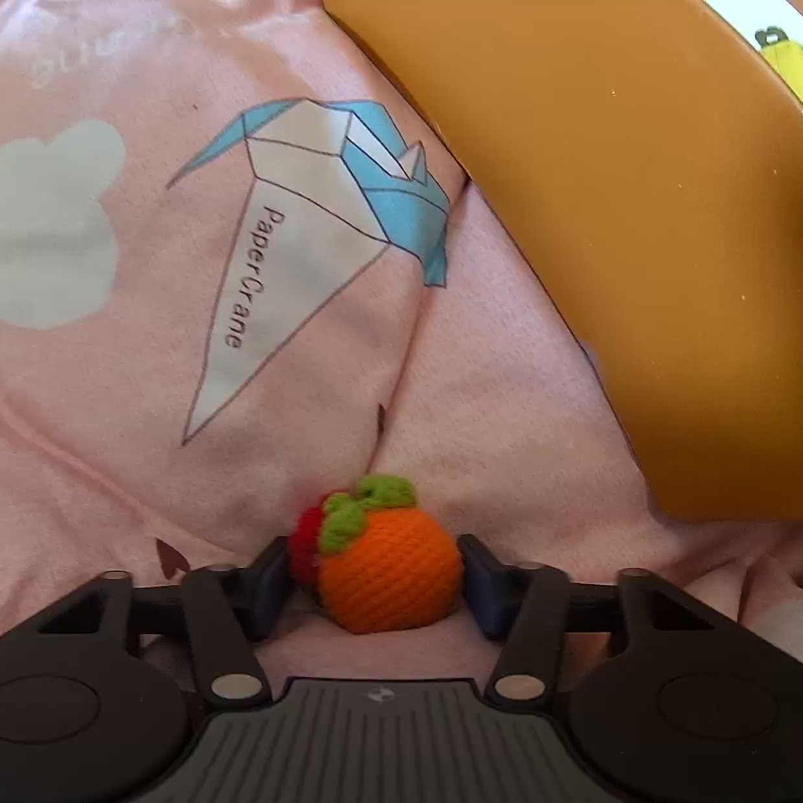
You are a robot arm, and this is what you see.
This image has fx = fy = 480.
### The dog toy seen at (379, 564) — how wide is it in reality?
I'd say 1.5 in.

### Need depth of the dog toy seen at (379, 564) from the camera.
Depth: 4.8 in.

